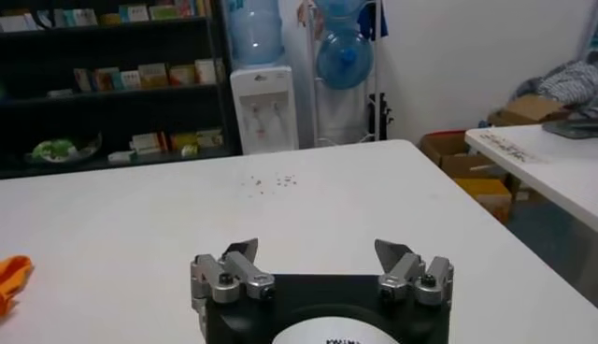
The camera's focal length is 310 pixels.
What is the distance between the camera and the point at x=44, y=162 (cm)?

The depth is 169.6 cm.

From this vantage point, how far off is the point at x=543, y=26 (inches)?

Roughly 71.1 in.

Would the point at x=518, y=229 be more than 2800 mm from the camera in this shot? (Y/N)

N.

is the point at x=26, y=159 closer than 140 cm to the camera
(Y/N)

N.

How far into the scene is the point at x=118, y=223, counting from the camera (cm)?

49.7 cm or so.

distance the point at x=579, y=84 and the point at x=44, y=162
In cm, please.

Just about 303.2 cm.

